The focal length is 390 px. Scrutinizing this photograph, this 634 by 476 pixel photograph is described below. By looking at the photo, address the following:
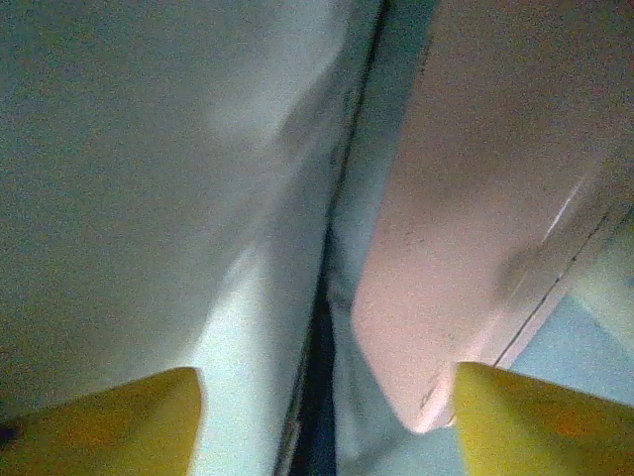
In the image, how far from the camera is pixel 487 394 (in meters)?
0.07

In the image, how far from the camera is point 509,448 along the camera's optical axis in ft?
0.21

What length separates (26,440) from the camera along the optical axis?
0.06 metres

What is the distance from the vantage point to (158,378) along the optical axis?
8.4 cm

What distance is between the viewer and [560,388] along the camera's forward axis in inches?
2.93

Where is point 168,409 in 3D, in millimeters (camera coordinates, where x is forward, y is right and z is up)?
(74, -28, -32)

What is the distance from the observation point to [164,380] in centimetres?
8.2

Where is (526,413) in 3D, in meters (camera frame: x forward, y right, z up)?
(0.067, 0.036, -0.029)

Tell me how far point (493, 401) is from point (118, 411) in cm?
6.9

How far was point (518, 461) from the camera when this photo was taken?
63mm

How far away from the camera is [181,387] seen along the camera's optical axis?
8.1cm

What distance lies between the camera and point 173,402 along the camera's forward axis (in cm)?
7.7

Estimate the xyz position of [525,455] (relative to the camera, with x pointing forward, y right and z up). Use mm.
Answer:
(61, 33, -33)
